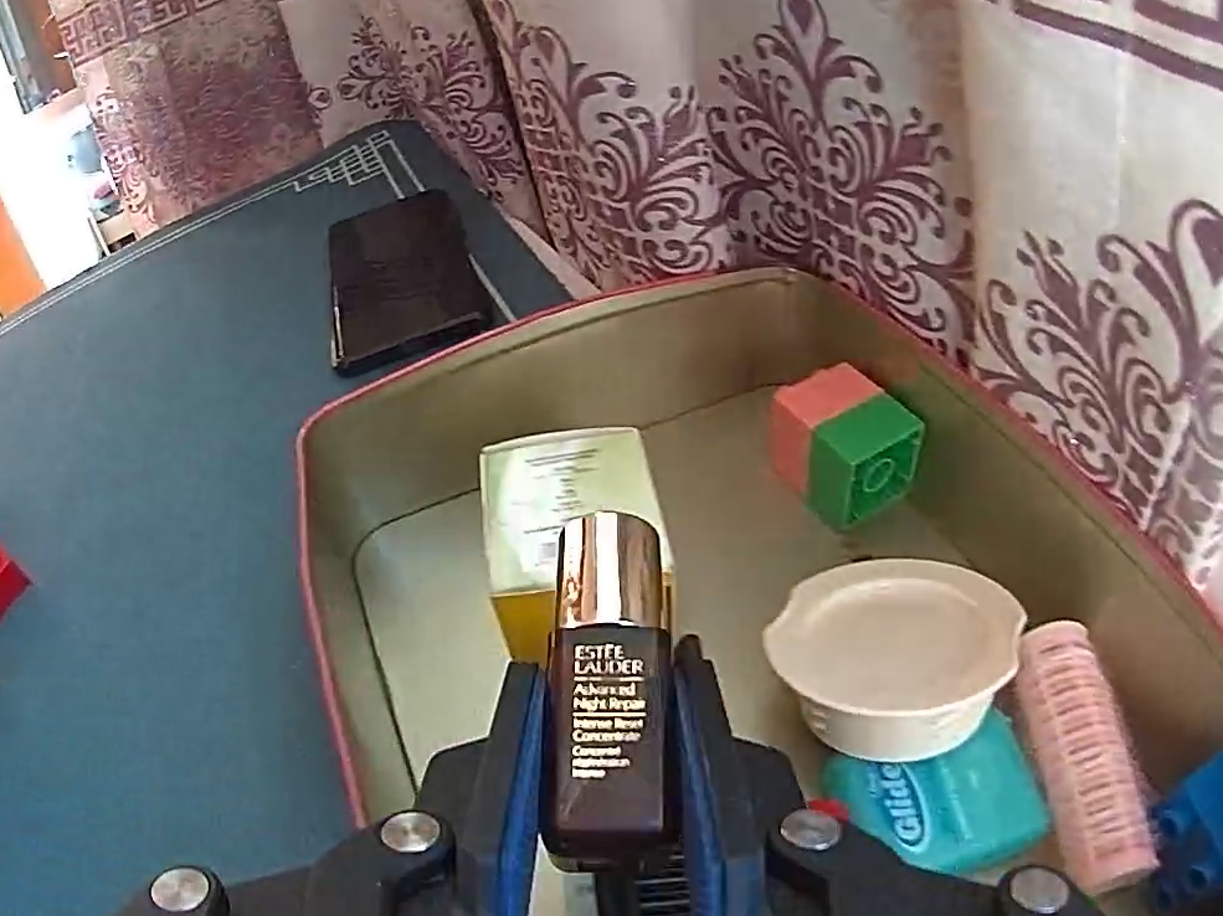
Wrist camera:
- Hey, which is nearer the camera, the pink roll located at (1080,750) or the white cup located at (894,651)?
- the pink roll
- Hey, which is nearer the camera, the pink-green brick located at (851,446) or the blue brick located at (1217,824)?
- the blue brick
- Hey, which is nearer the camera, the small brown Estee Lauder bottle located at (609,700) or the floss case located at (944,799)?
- the small brown Estee Lauder bottle
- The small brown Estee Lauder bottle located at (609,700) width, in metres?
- 0.018 metres
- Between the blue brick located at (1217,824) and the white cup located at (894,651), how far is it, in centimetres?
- 9.7 centimetres
